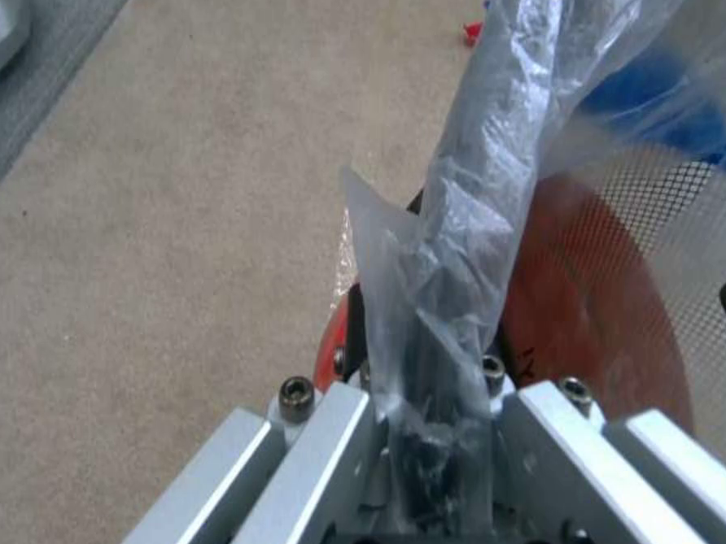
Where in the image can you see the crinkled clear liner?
(459,228)

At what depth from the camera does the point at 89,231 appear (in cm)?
57.7

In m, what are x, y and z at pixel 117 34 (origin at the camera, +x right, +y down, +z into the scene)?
(-0.479, -0.349, 0.781)

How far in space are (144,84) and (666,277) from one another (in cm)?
80.4

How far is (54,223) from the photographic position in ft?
1.903

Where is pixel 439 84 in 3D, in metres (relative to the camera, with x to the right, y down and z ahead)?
(0.155, -0.281, 0.792)

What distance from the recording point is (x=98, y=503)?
428mm

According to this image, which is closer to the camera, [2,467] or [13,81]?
[2,467]

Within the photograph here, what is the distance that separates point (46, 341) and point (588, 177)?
0.604 m

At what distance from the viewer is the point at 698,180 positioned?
0.170 metres

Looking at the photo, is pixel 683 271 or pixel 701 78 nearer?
pixel 701 78

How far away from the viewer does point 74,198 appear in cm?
60.1

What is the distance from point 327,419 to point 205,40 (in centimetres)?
86.0

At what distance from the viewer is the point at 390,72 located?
31.39 inches

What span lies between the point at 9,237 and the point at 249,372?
1.257 feet

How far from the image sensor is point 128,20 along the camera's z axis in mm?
805

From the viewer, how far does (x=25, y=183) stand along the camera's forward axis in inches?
23.88

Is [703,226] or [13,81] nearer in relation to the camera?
[703,226]
